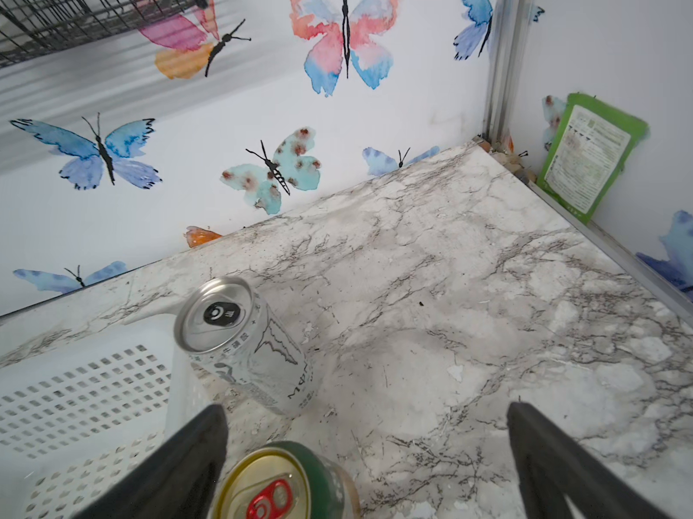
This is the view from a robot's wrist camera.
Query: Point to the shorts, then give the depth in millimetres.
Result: Shorts not found
Query: Locate the dark green can and estimate the distance from the camera (millimetres).
Result: (x=274, y=486), 154 mm
Query: Is the slim silver-white can seen at (x=243, y=347) right of the gripper or left of it?
Result: Left
